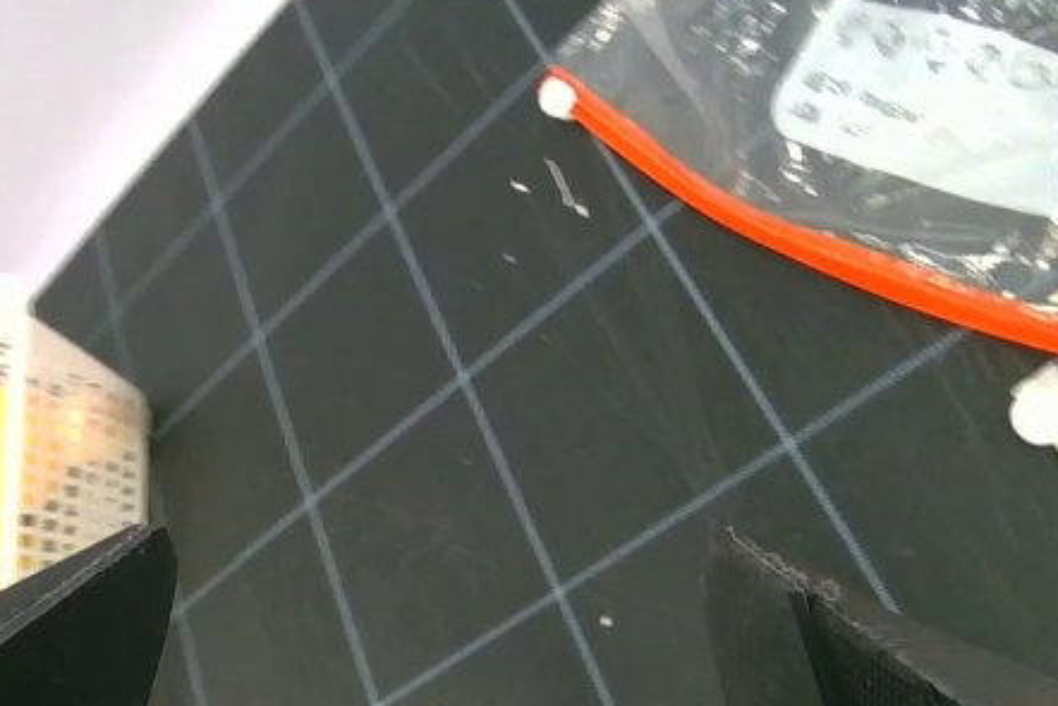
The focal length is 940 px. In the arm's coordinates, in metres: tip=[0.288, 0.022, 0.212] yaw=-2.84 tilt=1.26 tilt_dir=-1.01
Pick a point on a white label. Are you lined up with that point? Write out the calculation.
White label: pixel (934, 99)
Going straight down, the gripper lands at: (838, 640)
Error right in the picture ≈ 0.054 m
Error up in the picture ≈ 0.174 m
Picture right, in the arm's axes = (cos(yaw), sin(yaw)) = (cos(-2.84), sin(-2.84)) = (-0.955, -0.297)
Picture up, in the arm's axes = (-sin(yaw), cos(yaw)) = (0.297, -0.955)
Move = error right × picture right + error up × picture up = 0.054 × (-0.955, -0.297) + 0.174 × (0.297, -0.955) = (0.000, -0.182) m
Target = tip + move = (0.288, 0.022) + (0.000, -0.182) = (0.288, -0.160) m
Distance to move = √(0.000² + (-0.182)²) = 0.182 m
Lined up (within 0.02 m)? 0.182 ≥ 0.02, so no
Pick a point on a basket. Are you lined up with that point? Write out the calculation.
Basket: pixel (77, 422)
Going straight down, the gripper lands at: (838, 640)
Error right in the picture ≈ -0.354 m
Error up in the picture ≈ 0.126 m
Picture right, in the arm's axes = (cos(yaw), sin(yaw)) = (cos(-2.84), sin(-2.84)) = (-0.955, -0.297)
Picture up, in the arm's axes = (-sin(yaw), cos(yaw)) = (0.297, -0.955)
Move = error right × picture right + error up × picture up = -0.354 × (-0.955, -0.297) + 0.126 × (0.297, -0.955) = (0.375, -0.015) m
Target = tip + move = (0.288, 0.022) + (0.375, -0.015) = (0.663, 0.007) m
Distance to move = √(0.375² + (-0.015)²) = 0.375 m
Lined up (within 0.02 m)? 0.375 ≥ 0.02, so no
